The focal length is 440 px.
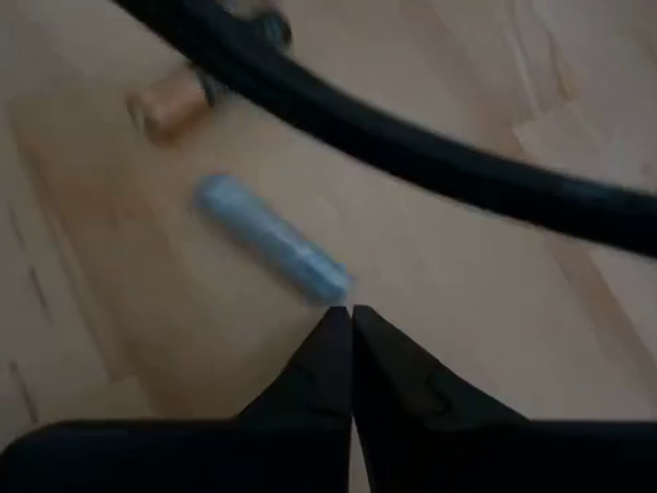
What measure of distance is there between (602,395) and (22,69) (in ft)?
0.604

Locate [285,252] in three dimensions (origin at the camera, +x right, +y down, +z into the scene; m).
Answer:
(-0.011, 0.002, 0.110)

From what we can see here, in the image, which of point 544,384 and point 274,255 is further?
point 544,384

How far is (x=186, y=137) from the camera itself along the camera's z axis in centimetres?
11.5

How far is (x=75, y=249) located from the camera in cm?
9.9

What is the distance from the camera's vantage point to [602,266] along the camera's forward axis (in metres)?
0.151

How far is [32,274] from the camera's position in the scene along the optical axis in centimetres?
9.4

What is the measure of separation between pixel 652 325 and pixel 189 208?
152 millimetres

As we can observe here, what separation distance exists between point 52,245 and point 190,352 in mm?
40

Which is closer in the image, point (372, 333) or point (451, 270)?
point (372, 333)

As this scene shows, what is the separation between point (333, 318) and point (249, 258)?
1.14 inches

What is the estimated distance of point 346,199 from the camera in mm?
125

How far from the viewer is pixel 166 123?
11.0 cm

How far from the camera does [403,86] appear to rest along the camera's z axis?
143 millimetres

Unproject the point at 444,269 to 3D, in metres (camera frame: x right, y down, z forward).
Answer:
(0.033, 0.007, 0.130)

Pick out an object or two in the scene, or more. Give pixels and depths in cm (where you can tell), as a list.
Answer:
- black cable [482, 178]
- silvery battery [268, 254]: 11.0 cm

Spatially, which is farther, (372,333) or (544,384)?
(544,384)

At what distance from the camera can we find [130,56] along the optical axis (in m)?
0.115
